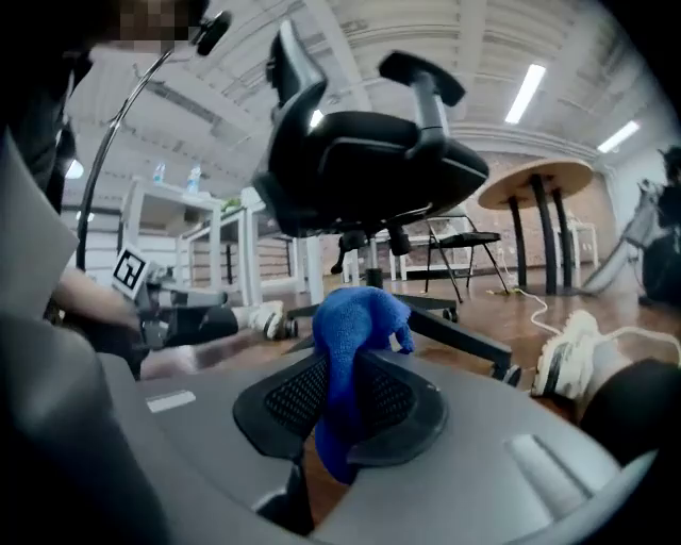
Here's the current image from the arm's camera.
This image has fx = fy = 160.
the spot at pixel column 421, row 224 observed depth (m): 2.69
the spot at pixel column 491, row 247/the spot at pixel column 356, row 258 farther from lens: spot at pixel column 491, row 247
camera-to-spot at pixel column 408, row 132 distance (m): 0.20
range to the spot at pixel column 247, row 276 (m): 1.05
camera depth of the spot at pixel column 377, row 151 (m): 0.21
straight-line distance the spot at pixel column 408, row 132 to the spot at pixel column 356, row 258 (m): 1.36
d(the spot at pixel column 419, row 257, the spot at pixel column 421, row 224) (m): 0.61
